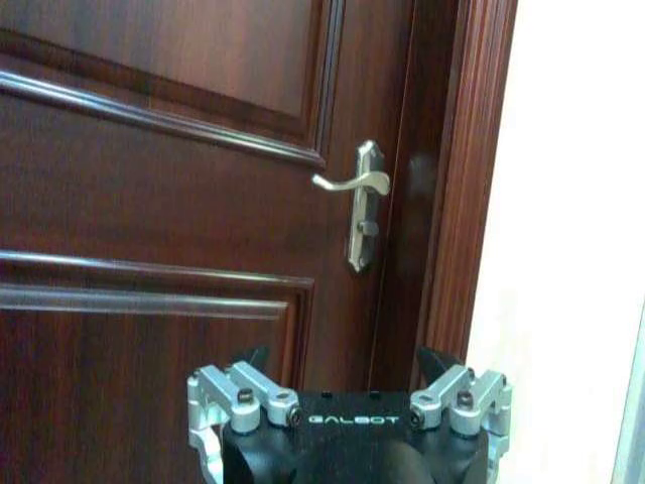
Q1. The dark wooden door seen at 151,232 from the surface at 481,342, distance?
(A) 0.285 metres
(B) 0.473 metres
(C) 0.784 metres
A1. B

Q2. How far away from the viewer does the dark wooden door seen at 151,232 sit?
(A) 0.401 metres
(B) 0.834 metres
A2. A

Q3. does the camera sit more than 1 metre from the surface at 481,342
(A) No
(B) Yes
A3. A

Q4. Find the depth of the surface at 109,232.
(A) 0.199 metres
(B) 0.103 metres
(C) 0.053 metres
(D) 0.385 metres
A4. D

